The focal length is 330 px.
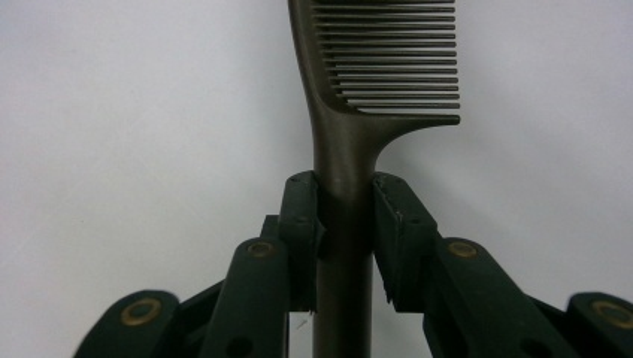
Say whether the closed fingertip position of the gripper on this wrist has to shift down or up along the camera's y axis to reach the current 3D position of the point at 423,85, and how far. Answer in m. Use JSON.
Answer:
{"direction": "up", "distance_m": 0.030}

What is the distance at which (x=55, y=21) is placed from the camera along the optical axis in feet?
0.508

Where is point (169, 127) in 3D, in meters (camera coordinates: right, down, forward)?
(-0.068, -0.024, 0.150)

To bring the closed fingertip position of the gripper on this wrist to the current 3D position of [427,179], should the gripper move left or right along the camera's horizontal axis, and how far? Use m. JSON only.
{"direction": "right", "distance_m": 0.040}

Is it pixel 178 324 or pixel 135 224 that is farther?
pixel 135 224

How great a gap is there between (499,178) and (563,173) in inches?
1.05

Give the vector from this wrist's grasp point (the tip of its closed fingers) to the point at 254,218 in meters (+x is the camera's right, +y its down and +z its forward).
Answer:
(-0.037, 0.012, 0.035)

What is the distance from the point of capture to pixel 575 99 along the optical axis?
0.137 meters

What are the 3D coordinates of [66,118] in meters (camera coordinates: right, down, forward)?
(-0.119, -0.029, 0.154)

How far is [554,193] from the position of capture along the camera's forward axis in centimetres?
13.7

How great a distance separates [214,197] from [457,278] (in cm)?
11.5

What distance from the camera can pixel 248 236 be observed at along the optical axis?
0.147m

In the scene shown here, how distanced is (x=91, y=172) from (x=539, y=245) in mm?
205

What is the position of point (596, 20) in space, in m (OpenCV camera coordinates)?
(0.119, -0.067, 0.136)

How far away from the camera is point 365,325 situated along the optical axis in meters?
0.089

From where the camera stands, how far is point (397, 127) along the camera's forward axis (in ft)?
0.270

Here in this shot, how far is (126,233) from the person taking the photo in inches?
5.96

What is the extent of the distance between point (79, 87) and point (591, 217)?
23.8 centimetres

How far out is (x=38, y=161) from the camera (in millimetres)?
155

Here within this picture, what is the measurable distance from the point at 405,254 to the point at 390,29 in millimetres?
54

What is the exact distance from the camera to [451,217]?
0.461 feet

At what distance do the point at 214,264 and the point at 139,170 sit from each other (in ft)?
0.184

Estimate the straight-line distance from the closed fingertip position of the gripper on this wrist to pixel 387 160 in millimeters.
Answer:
38

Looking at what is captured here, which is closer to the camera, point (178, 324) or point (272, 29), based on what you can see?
point (178, 324)

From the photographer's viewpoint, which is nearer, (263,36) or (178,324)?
(178,324)
